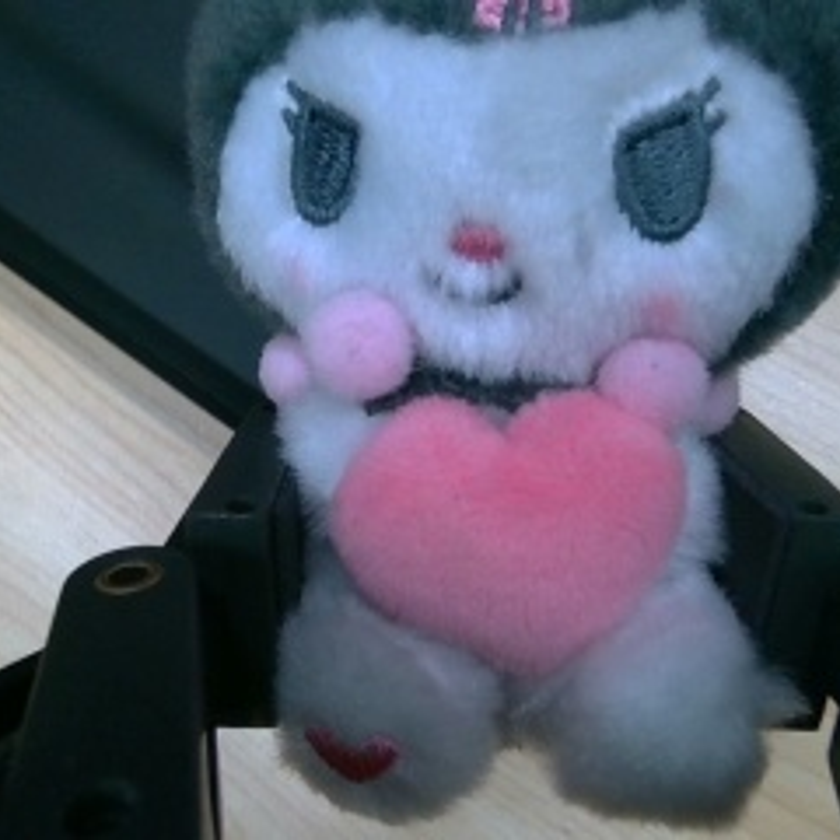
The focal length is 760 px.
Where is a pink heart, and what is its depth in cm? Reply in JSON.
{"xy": [505, 530], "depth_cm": 7.3}
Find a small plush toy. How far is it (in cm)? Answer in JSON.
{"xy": [540, 194], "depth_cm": 7.2}
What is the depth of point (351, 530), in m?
0.077
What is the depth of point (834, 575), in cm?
7.6
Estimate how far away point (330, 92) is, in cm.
7.3
